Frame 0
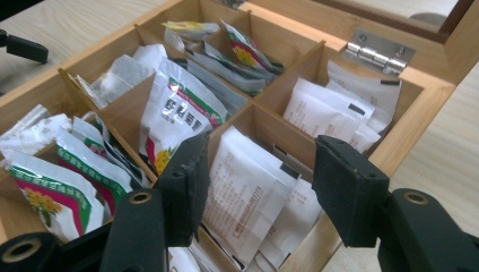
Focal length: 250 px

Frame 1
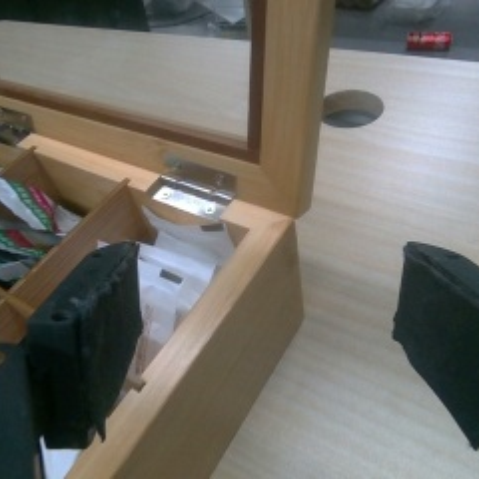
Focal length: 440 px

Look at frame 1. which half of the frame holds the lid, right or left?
Left.
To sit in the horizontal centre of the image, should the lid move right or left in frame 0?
Left.
